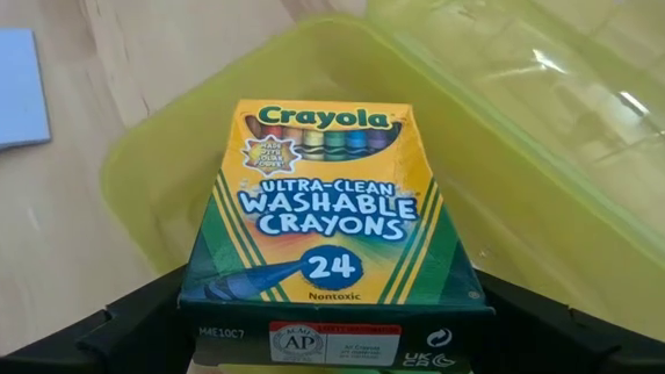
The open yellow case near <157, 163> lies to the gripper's left.
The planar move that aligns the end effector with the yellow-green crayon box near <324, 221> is 0.3cm left and 2.2cm up.
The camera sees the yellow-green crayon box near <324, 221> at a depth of 9.1cm.
